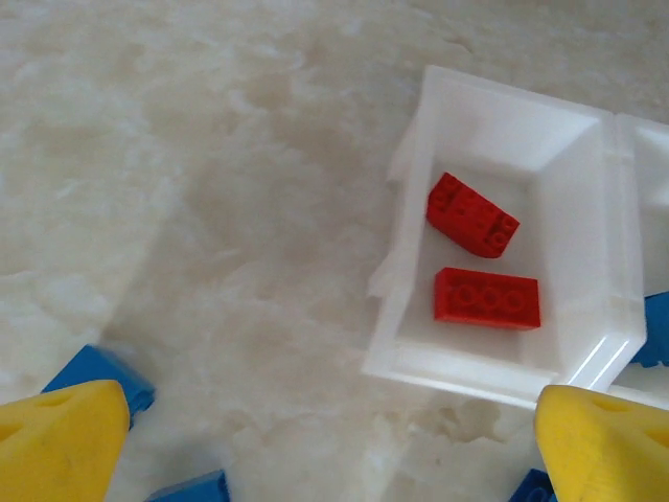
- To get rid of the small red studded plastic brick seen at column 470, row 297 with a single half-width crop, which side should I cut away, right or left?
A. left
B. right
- B
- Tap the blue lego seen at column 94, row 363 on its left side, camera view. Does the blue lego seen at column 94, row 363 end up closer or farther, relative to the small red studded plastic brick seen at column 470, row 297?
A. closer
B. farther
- A
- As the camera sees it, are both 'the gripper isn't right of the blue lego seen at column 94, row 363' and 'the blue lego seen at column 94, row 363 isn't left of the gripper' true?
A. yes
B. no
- B
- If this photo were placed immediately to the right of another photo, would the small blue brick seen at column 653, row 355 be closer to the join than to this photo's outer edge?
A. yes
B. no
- B
